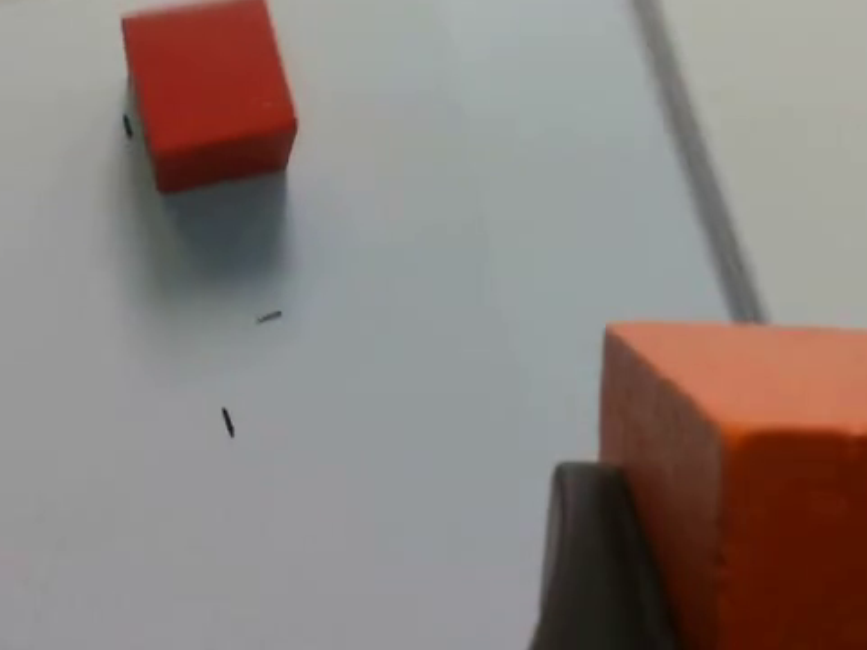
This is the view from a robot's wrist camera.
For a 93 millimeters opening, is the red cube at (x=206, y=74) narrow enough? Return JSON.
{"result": true}
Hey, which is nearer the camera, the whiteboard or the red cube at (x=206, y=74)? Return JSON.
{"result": "red cube"}
